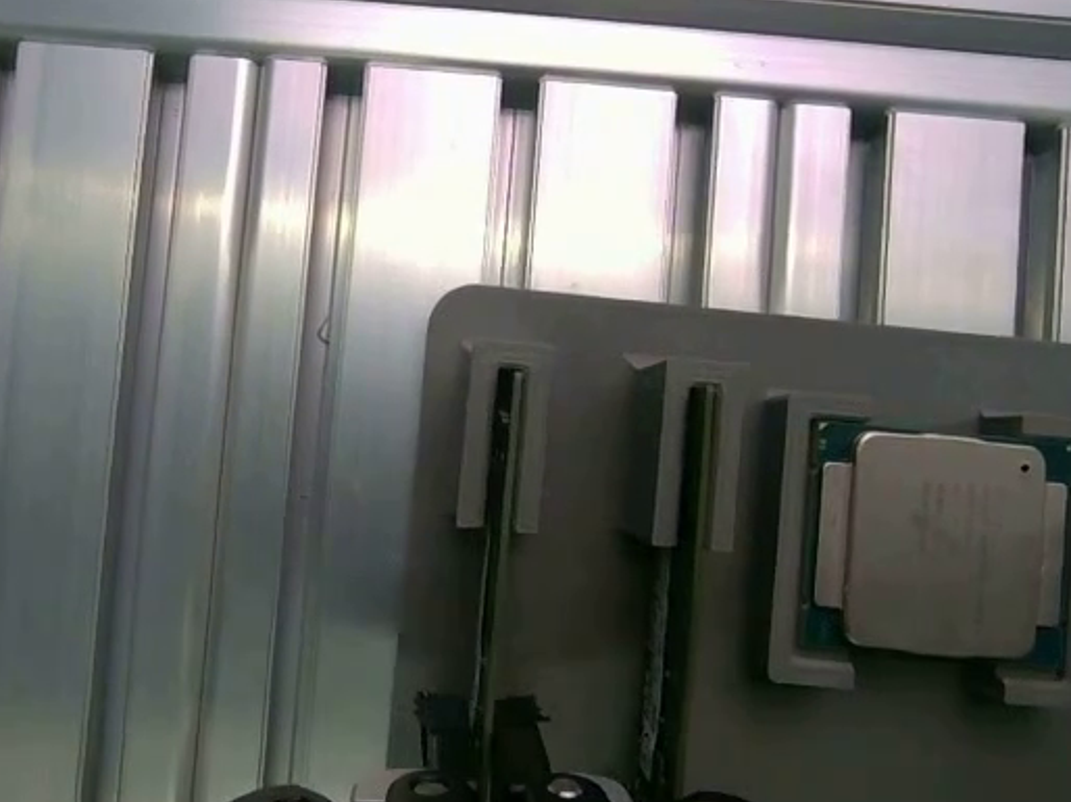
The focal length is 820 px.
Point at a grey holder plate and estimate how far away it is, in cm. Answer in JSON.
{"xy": [580, 736], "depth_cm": 17.0}
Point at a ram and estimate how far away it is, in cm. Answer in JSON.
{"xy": [494, 505], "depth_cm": 15.2}
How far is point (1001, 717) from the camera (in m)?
0.170
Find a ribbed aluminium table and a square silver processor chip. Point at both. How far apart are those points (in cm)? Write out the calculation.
Ribbed aluminium table: pixel (82, 423), depth ≈ 18.3 cm
Square silver processor chip: pixel (944, 544), depth ≈ 15.9 cm
Gap in the image plane ≈ 18.0 cm
Depth gap = 18.3 - 15.9 = 2.4 cm
Distance = sqrt(gap in the image plane^2 + depth gap^2) = sqrt(18.0^2 + 2.4^2) = 18.2 cm
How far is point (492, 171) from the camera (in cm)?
18.5
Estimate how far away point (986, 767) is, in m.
0.170
